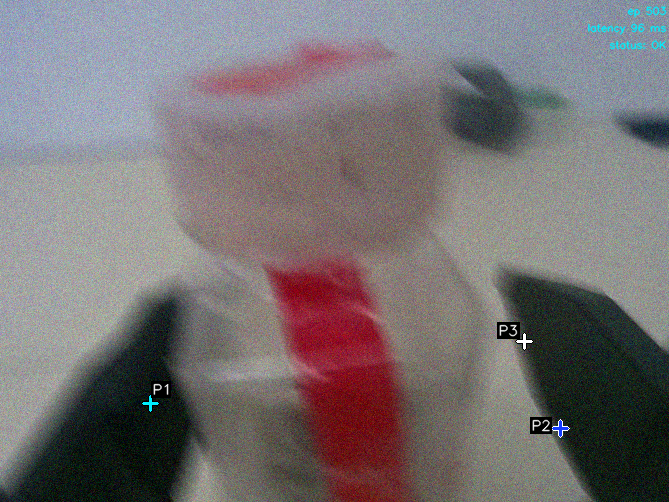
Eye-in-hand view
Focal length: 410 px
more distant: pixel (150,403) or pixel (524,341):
Pixel (524,341).
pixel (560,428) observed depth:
0.077 m.
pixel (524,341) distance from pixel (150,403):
0.076 m.
